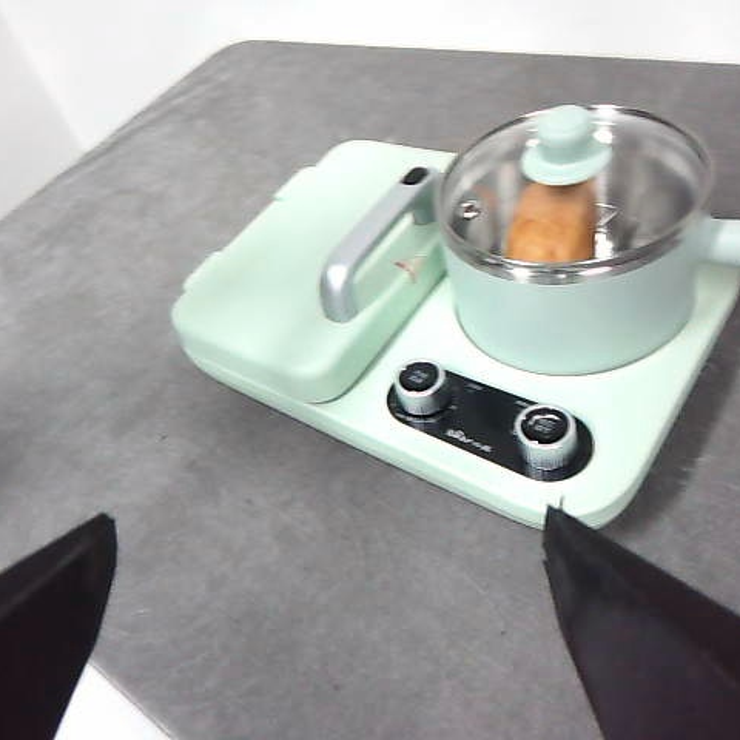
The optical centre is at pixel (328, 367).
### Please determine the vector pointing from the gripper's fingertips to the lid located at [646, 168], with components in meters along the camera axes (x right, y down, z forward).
[0.194, -0.151, 0.304]

